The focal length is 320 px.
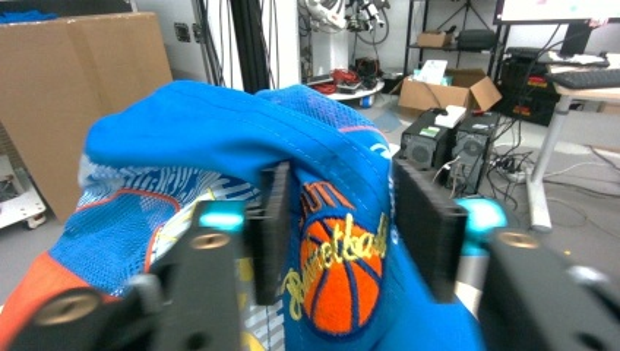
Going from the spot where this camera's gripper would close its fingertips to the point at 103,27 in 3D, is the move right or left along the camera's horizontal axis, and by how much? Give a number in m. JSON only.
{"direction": "left", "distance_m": 0.917}

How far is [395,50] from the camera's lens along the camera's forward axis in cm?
306.7

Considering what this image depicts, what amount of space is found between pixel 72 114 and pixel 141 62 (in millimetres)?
393

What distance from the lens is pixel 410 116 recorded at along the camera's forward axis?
2.54m

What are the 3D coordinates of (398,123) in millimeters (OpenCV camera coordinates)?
(679, -394, 2442)

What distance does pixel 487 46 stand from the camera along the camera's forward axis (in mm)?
2425

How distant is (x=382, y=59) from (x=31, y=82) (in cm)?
277.1

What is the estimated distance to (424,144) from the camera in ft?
4.70

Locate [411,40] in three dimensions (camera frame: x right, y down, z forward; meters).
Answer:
(0.938, -1.243, 2.921)

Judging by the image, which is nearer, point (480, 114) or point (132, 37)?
point (132, 37)

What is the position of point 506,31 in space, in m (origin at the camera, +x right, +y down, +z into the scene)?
(1.525, -1.113, 2.446)

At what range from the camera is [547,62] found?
49.09 inches

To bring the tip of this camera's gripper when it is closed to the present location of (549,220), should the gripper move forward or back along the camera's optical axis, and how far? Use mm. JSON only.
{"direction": "forward", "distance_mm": 1227}

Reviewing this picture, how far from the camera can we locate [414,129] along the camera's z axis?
1488 mm

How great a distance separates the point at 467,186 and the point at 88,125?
73.01 inches

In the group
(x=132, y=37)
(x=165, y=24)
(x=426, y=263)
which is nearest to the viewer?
(x=426, y=263)

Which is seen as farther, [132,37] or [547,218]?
[132,37]

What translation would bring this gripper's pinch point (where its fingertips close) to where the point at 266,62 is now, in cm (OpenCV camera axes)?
(-17.7, -44.7, 112.7)

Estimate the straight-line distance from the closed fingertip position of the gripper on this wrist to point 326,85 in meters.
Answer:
2.80

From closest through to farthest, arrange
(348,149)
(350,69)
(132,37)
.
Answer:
1. (348,149)
2. (132,37)
3. (350,69)

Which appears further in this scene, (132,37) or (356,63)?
(356,63)

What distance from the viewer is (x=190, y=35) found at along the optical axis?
1853mm

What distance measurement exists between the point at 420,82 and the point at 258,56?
158.8cm

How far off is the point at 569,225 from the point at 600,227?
122 mm

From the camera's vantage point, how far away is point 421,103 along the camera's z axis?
2439 mm

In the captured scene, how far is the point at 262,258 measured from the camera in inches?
3.13

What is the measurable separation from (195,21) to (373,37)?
194.3cm
